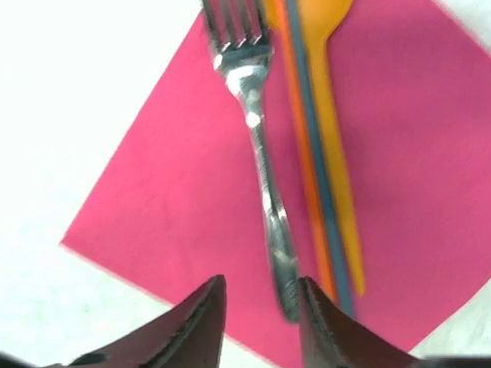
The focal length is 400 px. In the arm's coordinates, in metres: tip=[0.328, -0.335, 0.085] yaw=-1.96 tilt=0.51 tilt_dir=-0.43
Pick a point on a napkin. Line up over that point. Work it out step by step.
Napkin: pixel (463, 171)
Where the gripper would land: (266, 226)
Gap right in the image ≈ 0.099 m
Gap up in the image ≈ 0.030 m
Image right, in the arm's axes = (cos(yaw), sin(yaw)) = (cos(-1.96), sin(-1.96)) = (-0.379, -0.925)
Image up, in the arm's axes = (-sin(yaw), cos(yaw)) = (0.925, -0.379)
Move = gap right × image right + gap up × image up = 0.099 × (-0.379, -0.925) + 0.030 × (0.925, -0.379) = (-0.010, -0.103) m
Target = tip + move = (0.328, -0.335) + (-0.010, -0.103) = (0.318, -0.438) m
Distance to move = √((-0.010)² + (-0.103)²) = 0.103 m
Lined up to begin with (within 0.02 m)? 0.103 ≥ 0.02, so no
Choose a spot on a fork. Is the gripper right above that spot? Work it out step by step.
Fork: pixel (241, 57)
Where the gripper would land: (266, 226)
Gap right in the image ≈ -0.011 m
Gap up in the image ≈ 0.082 m
Image right, in the arm's axes = (cos(yaw), sin(yaw)) = (cos(-1.96), sin(-1.96)) = (-0.379, -0.925)
Image up, in the arm's axes = (-sin(yaw), cos(yaw)) = (0.925, -0.379)
Move = gap right × image right + gap up × image up = -0.011 × (-0.379, -0.925) + 0.082 × (0.925, -0.379) = (0.080, -0.021) m
Target = tip + move = (0.328, -0.335) + (0.080, -0.021) = (0.408, -0.356) m
Distance to move = √(0.080² + (-0.021)²) = 0.083 m
Lined up (within 0.02 m)? 0.083 ≥ 0.02, so no
